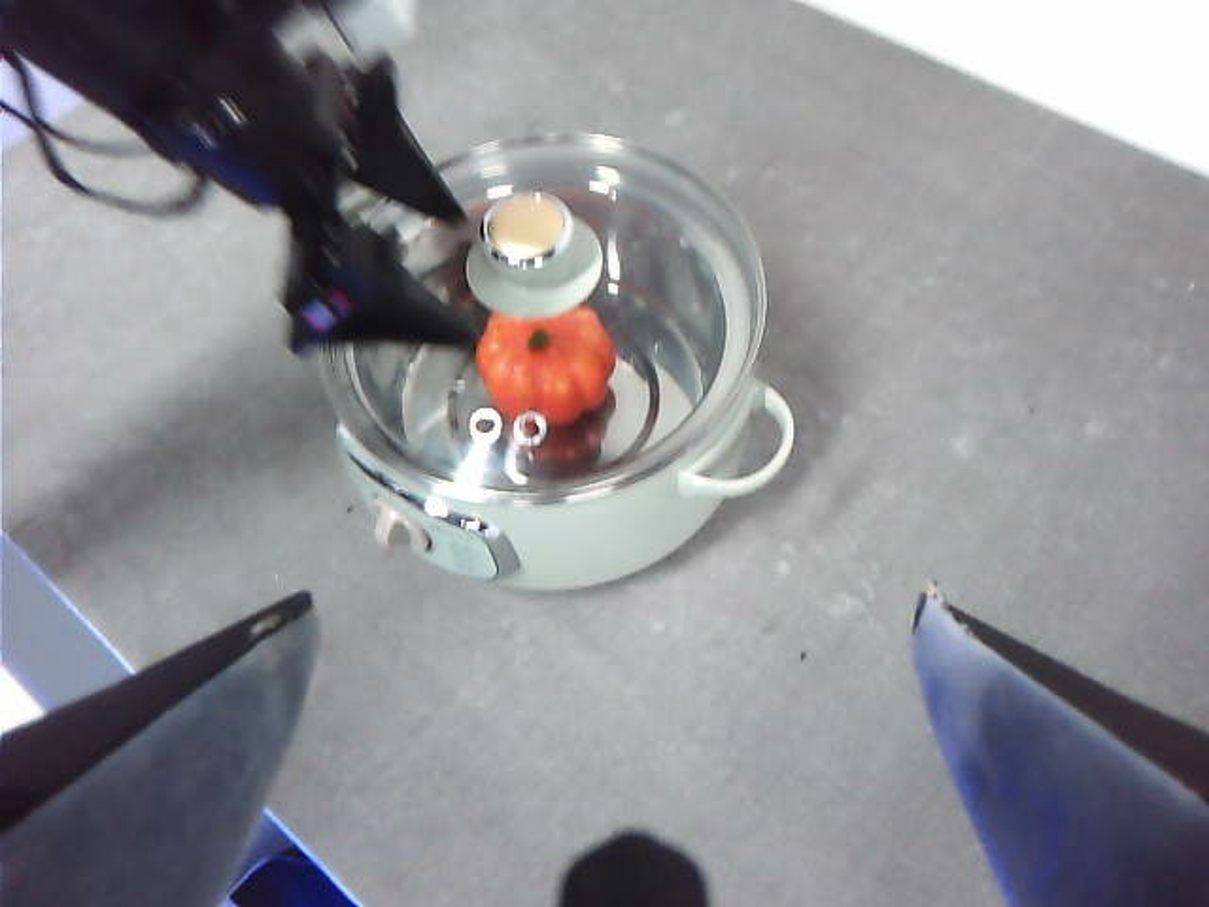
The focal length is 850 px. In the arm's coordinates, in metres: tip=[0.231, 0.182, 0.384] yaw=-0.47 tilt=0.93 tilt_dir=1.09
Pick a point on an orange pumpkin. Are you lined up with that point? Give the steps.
Orange pumpkin: pixel (544, 365)
Where the gripper would land if lowered straight down: (599, 877)
Gap right in the image ~ -0.037 m
Gap up in the image ~ 0.245 m
Image right, in the arm's axes = (cos(yaw), sin(yaw)) = (cos(-0.47), sin(-0.47)) = (0.892, -0.453)
Image up, in the arm's axes = (-sin(yaw), cos(yaw)) = (0.453, 0.892)
Move = gap right * image right + gap up * image up = -0.037 * (0.892, -0.453) + 0.245 * (0.453, 0.892) = (0.078, 0.235) m
New position = tip + move = (0.231, 0.182) + (0.078, 0.235) = (0.309, 0.417) m
Length of the move = sqrt(0.078**2 + 0.235**2) = 0.248 m
Lined up (within 0.02 m)? 0.248 >= 0.02, so no
